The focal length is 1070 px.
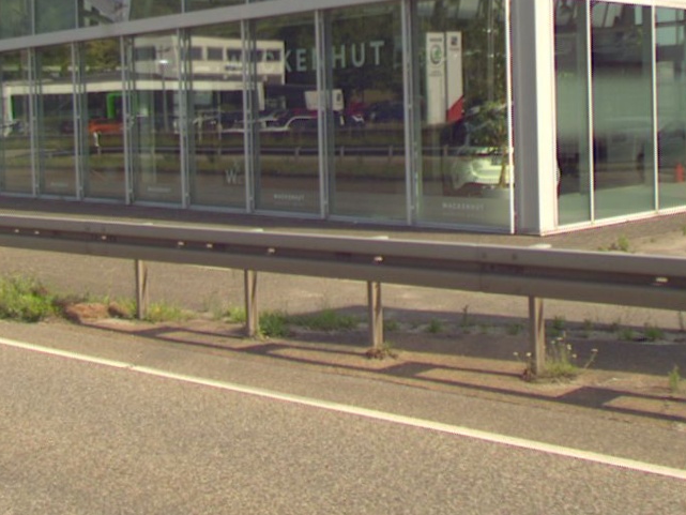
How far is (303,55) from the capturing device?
62.5 feet

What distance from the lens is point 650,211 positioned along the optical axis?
59.1ft

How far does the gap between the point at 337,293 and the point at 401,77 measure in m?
6.51

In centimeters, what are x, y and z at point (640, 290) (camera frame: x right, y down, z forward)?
(167, 17, 617)

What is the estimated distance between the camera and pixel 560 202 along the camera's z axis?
16.1 m

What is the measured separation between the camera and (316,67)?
62.7ft

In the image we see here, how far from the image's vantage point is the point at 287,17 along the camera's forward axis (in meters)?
19.4

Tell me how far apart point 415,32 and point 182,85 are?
604 cm

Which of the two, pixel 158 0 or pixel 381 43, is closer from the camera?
pixel 381 43

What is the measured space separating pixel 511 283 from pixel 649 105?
483 inches

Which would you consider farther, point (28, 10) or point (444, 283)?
point (28, 10)

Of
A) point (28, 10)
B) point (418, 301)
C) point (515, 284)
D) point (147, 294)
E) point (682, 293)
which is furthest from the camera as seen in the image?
point (28, 10)

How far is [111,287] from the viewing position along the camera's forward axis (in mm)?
11680

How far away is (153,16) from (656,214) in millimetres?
11407

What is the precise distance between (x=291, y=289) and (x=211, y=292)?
844 millimetres

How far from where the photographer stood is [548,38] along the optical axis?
15.5m

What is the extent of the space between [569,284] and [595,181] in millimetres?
10647

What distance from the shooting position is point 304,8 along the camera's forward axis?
18.3 meters

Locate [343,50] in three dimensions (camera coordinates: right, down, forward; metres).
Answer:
(-0.01, -3.50, 18.39)

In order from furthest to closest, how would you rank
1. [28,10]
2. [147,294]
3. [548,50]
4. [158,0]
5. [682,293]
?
[28,10] → [158,0] → [548,50] → [147,294] → [682,293]

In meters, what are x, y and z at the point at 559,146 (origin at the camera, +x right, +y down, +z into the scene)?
(3.19, -1.61, 15.92)

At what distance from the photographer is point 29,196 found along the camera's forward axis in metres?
25.7

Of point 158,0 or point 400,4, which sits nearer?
point 400,4
